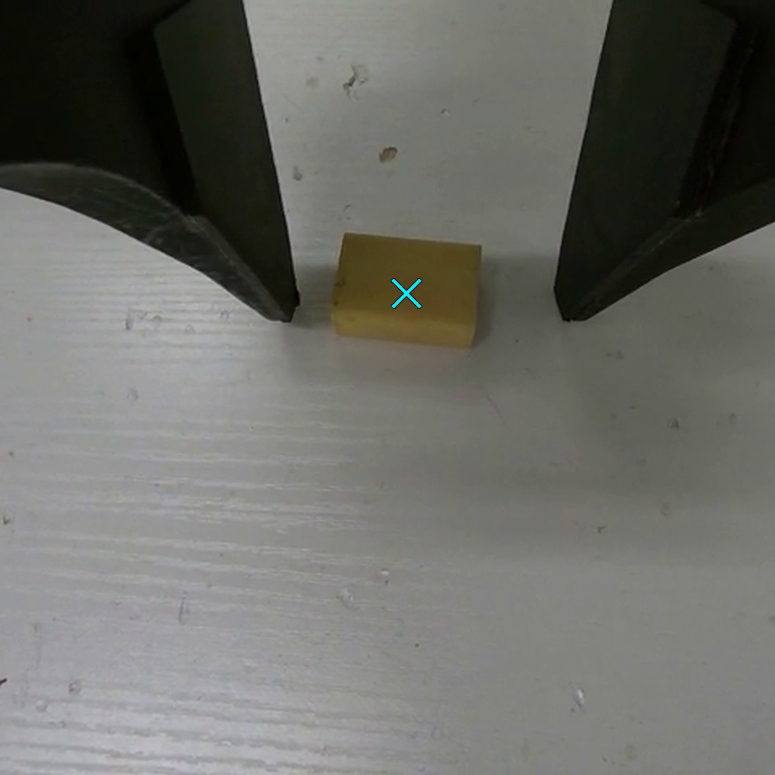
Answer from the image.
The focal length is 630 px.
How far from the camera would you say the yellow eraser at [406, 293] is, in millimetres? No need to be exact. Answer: 143 mm
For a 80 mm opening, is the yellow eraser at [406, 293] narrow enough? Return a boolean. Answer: True
